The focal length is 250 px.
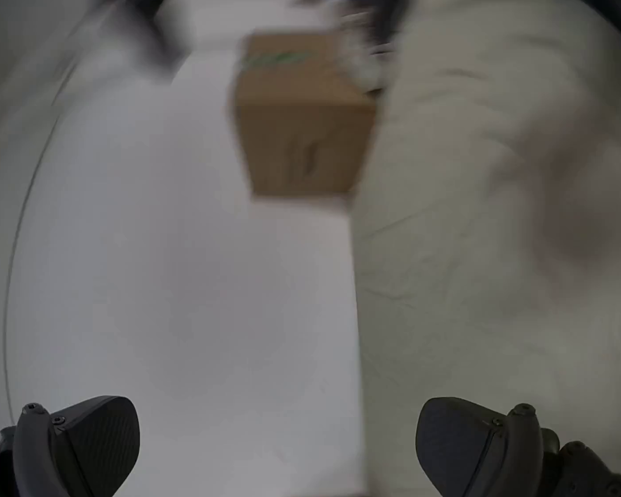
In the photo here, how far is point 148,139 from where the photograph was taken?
1.371m

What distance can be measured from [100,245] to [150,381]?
0.868 metres

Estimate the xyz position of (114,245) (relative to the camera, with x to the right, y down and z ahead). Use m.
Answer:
(-1.122, -0.048, 1.150)

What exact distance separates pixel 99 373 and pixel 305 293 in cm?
125.2

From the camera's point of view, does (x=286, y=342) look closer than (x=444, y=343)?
No

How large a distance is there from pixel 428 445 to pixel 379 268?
2.450 feet

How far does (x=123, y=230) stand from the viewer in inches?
46.36

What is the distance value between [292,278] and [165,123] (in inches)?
54.55

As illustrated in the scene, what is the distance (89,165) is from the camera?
132.5cm

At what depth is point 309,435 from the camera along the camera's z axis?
93.3cm

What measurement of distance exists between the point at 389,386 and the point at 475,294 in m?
0.534

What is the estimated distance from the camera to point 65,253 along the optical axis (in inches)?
44.24

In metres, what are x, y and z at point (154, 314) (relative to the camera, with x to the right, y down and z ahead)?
(-0.779, 0.319, 1.057)

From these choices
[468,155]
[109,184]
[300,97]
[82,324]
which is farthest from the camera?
[109,184]

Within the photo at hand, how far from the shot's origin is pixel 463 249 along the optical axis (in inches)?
14.45

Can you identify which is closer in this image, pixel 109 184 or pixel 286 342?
pixel 286 342

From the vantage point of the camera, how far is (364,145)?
94.2 cm

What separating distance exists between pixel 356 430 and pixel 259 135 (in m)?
1.315

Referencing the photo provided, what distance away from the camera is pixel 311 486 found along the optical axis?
0.837 meters

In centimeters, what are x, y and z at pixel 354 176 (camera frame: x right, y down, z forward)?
(21.2, -34.7, 116.8)

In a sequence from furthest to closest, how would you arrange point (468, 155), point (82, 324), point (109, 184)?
point (109, 184)
point (82, 324)
point (468, 155)

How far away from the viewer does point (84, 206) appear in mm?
1223
